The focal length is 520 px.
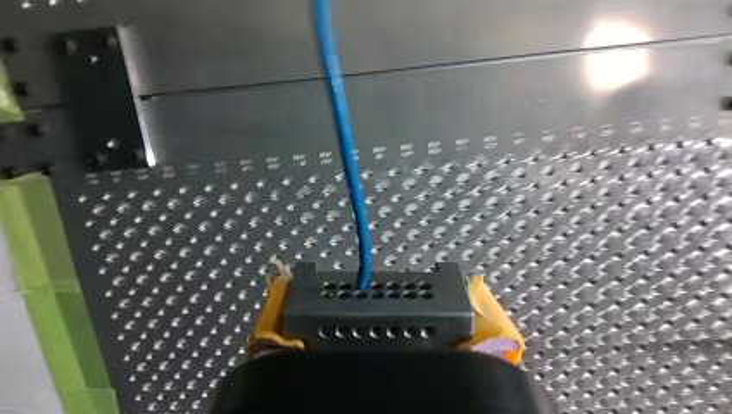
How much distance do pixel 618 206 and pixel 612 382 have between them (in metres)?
0.149

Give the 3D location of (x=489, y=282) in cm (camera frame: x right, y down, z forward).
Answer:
(9.4, 4.7, 40.5)

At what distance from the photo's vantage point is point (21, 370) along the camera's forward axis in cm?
45.4

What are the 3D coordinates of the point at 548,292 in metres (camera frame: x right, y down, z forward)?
(0.140, 0.055, 0.405)

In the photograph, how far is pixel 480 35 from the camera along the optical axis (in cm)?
35.2

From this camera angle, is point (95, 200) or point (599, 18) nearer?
point (599, 18)

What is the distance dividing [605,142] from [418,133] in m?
0.131

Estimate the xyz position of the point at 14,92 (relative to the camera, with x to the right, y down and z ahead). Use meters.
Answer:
(-0.257, -0.094, 0.379)

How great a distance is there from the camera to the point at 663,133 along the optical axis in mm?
365

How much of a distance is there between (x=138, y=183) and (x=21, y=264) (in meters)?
0.127

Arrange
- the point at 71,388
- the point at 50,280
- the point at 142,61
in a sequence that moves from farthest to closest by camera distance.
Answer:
1. the point at 71,388
2. the point at 50,280
3. the point at 142,61

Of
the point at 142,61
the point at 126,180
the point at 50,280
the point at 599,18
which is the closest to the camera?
the point at 599,18

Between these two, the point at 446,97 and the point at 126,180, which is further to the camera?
the point at 126,180

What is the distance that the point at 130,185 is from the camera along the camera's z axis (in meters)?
0.396

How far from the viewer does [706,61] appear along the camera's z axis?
13.76 inches

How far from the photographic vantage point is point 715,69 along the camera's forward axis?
351 millimetres

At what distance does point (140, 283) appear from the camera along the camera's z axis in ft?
1.381

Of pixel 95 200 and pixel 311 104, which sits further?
pixel 95 200

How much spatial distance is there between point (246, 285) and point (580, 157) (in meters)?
0.271

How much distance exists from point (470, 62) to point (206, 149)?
200mm

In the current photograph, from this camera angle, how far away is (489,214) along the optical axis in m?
0.389

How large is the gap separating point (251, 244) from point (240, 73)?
0.128m

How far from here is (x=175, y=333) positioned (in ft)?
1.420
